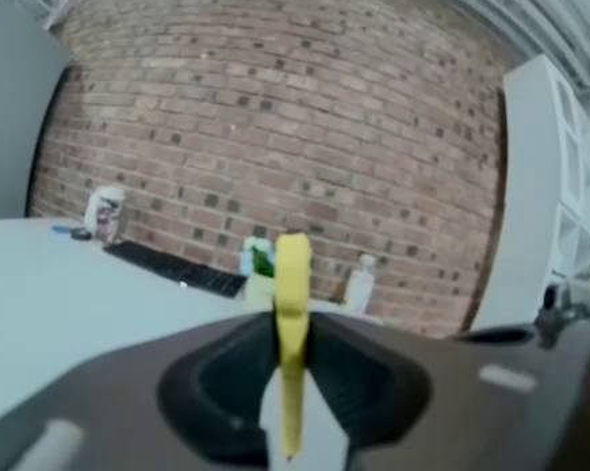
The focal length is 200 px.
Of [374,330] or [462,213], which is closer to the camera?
[374,330]

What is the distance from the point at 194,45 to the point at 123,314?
87.8 cm

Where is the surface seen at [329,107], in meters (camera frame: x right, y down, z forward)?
(0.117, -0.416, 0.585)

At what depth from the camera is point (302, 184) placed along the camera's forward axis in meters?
0.615

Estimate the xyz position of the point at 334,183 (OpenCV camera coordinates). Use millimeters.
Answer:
(127, -163, 621)

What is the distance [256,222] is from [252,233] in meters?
0.036

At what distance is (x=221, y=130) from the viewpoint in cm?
57.3

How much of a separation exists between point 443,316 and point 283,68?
3.675ft

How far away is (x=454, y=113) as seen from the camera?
2.012ft

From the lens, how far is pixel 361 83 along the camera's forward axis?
57.9 centimetres

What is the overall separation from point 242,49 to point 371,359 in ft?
2.831

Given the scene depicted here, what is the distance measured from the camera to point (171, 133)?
561 mm

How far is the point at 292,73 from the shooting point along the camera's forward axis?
560 mm

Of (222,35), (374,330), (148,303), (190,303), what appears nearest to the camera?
(374,330)

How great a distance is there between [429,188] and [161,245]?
3.117 ft

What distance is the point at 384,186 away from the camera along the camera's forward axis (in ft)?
2.075

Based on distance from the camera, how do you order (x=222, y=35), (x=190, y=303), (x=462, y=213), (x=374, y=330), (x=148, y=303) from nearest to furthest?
1. (x=374, y=330)
2. (x=148, y=303)
3. (x=190, y=303)
4. (x=222, y=35)
5. (x=462, y=213)

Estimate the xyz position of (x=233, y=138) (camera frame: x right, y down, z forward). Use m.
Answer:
(-0.194, -0.303, 0.580)

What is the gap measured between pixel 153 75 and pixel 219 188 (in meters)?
0.532

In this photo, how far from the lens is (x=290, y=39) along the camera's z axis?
53.8cm

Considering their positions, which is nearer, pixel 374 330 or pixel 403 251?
pixel 374 330

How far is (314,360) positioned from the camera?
0.101 metres
